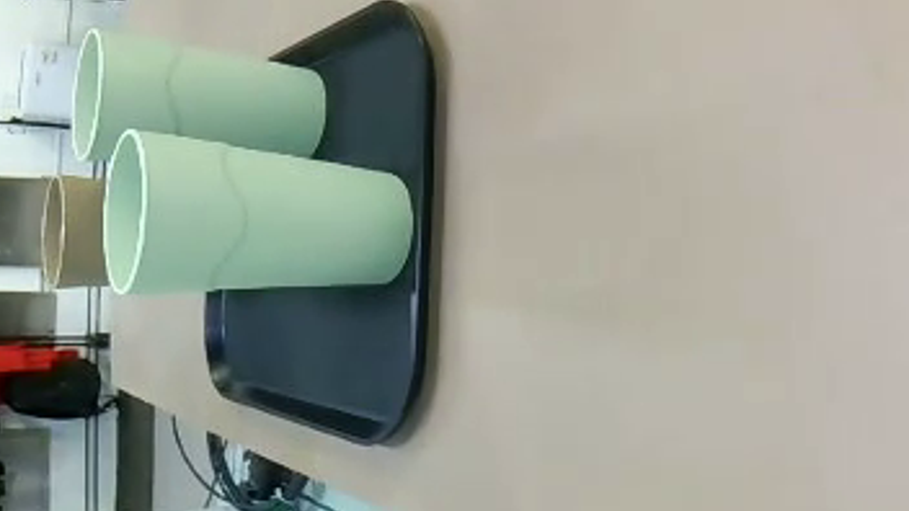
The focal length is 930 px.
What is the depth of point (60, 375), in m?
4.135
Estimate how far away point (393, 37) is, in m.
0.524
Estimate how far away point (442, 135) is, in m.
0.490
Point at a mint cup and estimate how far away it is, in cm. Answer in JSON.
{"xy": [202, 218], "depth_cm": 45.1}
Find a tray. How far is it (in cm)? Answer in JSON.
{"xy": [326, 360], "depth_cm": 61.4}
